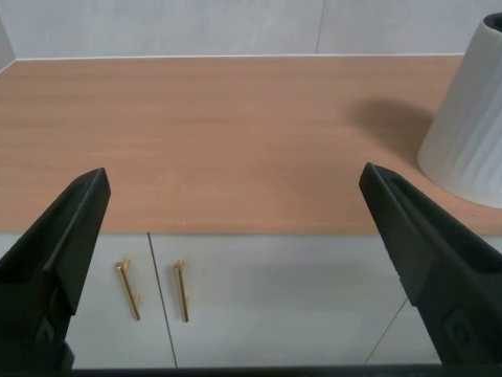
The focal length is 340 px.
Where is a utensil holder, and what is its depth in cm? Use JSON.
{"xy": [495, 110], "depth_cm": 38.4}
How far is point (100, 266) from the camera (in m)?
0.490
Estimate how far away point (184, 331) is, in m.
0.662
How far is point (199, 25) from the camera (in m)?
0.831
